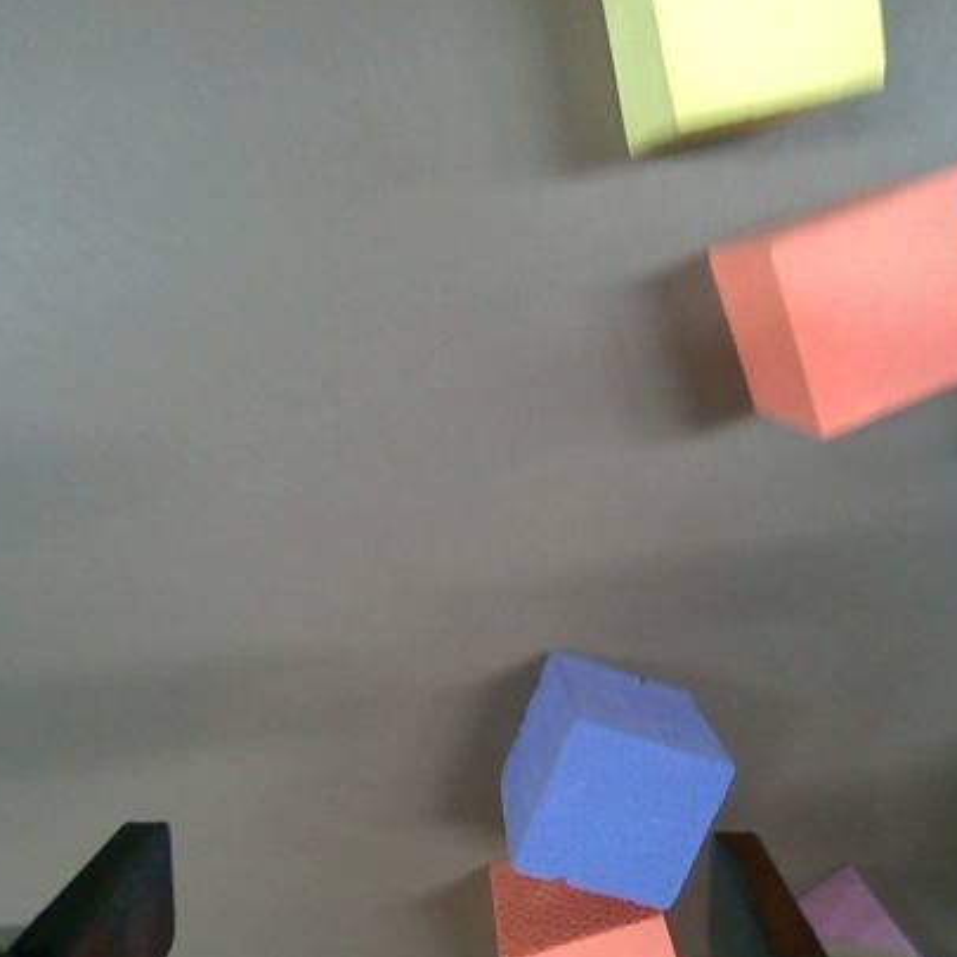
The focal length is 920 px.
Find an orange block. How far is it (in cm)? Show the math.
Position in the image: (861, 308)
Edge pixels: (836, 209), (904, 408)
Span in the image = sqrt((904 - 836)^2 + (408 - 209)^2) = 210 px
True span ≈ 6.2 cm
Depth = focal length * true span / span in the image = 920 * 6.2 / 210 = 27.2 cm
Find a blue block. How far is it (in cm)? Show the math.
Position in the image: (620, 769)
Edge pixels: (581, 887), (647, 682)
Span in the image = sqrt((647 - 581)^2 + (887 - 682)^2) = 215 px
True span ≈ 7.6 cm
Depth = focal length * true span / span in the image = 920 * 7.6 / 215 = 32.5 cm
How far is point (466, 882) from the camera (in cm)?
37.2
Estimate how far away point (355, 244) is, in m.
0.303
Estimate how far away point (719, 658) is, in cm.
35.6
